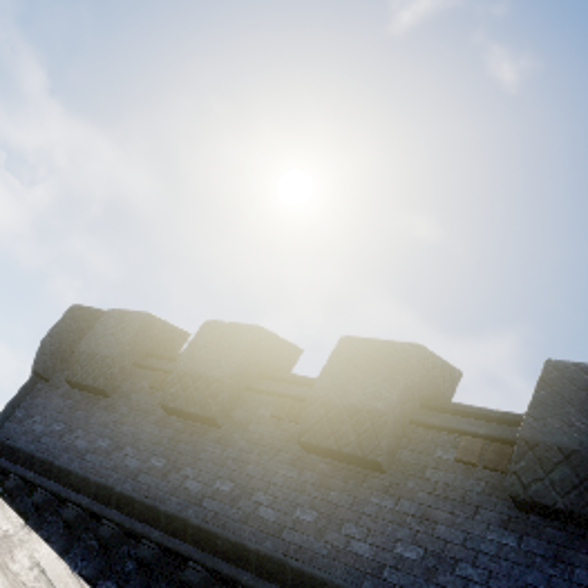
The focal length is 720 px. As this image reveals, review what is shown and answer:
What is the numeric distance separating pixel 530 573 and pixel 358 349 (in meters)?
3.66

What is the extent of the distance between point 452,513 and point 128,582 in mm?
5027

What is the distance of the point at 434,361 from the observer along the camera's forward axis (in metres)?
11.0

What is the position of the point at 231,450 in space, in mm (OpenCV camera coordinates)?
(-1097, 2352, 11534)

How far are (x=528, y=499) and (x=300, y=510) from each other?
293 cm

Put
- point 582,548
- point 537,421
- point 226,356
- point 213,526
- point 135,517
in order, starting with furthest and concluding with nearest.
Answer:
point 226,356
point 135,517
point 213,526
point 537,421
point 582,548

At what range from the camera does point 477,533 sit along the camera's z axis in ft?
29.7

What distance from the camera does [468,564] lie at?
349 inches

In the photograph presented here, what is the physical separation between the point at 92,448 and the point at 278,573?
15.5 ft

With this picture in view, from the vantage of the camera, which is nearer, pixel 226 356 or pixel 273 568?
pixel 273 568

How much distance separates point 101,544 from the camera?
11.7 m

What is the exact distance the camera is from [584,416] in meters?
8.93

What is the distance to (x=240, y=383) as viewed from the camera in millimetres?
12234

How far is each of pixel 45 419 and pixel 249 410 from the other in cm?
484

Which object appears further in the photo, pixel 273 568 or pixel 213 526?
pixel 213 526

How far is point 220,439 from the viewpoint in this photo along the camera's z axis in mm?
11803

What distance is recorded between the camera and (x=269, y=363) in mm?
12793

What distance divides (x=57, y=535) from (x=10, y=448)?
7.91ft

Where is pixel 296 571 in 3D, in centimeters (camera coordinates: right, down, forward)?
(-11, 336, 960)

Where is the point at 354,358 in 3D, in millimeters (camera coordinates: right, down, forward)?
(755, 876, 11055)

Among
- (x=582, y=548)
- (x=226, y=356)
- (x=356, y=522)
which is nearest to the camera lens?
(x=582, y=548)

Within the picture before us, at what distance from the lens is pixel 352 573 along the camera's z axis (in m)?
9.32

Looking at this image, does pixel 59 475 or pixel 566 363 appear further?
pixel 59 475
